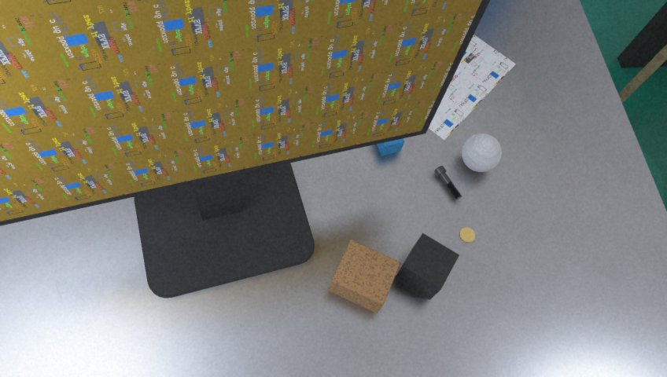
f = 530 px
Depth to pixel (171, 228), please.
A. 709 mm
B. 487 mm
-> A.
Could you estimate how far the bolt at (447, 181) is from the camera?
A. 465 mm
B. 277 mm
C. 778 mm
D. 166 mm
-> C.
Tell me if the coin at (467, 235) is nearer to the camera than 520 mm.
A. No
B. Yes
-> A.
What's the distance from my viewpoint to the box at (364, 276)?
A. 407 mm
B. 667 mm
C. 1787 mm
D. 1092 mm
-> B.
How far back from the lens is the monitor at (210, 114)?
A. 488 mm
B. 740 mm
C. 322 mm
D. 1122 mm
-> A.
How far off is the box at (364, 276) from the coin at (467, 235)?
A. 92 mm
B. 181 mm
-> B.
